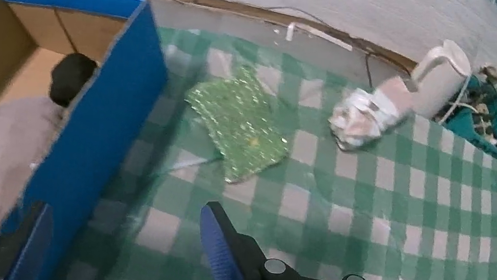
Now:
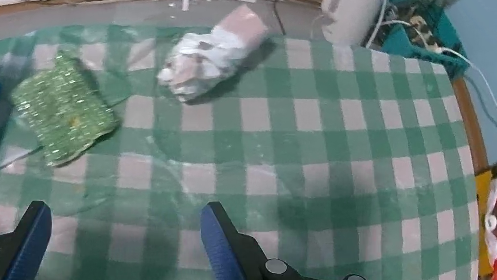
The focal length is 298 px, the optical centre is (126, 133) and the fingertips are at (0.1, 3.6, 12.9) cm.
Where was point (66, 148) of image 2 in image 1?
[242, 167]
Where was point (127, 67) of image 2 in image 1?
[297, 101]
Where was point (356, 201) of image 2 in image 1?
[431, 263]
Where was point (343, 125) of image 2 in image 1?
[436, 198]
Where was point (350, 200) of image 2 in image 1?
[428, 261]
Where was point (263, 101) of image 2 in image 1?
[391, 164]
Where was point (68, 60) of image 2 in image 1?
[252, 78]
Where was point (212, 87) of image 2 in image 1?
[365, 143]
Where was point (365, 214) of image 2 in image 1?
[435, 275]
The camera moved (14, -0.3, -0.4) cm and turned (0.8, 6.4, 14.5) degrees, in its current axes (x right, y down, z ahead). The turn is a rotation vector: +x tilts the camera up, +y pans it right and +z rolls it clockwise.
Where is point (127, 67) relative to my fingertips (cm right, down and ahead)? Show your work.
Same point in image 1: (297, 101)
Lens distortion: too large to triangulate
Depth ≈ 31.3 cm
Right of the camera = (x − centre x) × depth / focal length = (127 − 126) × 31.3 / 298 = 0.1 cm
Down from the camera = (y − centre y) × depth / focal length = (67 − 133) × 31.3 / 298 = -6.9 cm
From the fingertips = (right, down, depth) − fingertips = (0.1, -6.9, 31.3) − (0.1, 3.6, 12.9) = (0.0, -10.5, 18.4) cm
Would the fingertips close on that exact spot? no
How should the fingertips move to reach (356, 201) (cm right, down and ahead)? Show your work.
Same point in image 1: (431, 263)
Lens distortion: too large to triangulate
Depth ≈ 21.9 cm
Right of the camera ≈ 22.3 cm
Down from the camera ≈ 6.6 cm
From the fingertips = (right, down, depth) − fingertips = (22.3, 6.6, 21.9) − (0.1, 3.6, 12.9) = (22.2, 3.0, 9.0) cm
Would the fingertips close on that exact spot? no
